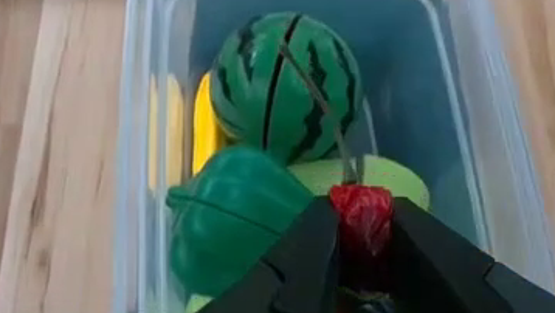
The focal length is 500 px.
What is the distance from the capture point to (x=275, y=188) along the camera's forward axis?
0.496ft

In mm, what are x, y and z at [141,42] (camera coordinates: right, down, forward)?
(-41, -35, 156)

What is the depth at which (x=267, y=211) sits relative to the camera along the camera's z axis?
0.482ft

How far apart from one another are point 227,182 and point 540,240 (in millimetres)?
95

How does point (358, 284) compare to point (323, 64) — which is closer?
point (358, 284)

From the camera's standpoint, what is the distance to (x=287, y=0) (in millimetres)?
199

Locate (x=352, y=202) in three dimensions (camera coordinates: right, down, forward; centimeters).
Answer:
(1.5, 0.9, 10.1)

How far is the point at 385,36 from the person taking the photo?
0.22 metres

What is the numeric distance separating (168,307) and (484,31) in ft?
0.45

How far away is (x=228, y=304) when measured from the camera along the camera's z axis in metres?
0.06

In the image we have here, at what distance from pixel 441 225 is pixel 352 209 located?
18mm

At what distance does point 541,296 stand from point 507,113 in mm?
109

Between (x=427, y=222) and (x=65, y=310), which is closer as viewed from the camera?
(x=427, y=222)

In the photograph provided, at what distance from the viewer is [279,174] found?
15.4 centimetres

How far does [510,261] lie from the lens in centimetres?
15.5

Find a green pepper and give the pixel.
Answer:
(231, 222)

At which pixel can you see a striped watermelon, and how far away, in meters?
(286, 85), 0.181 meters

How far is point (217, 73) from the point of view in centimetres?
19.5

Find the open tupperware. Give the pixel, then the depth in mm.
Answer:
(476,85), 171 mm

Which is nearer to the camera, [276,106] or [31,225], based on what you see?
[276,106]
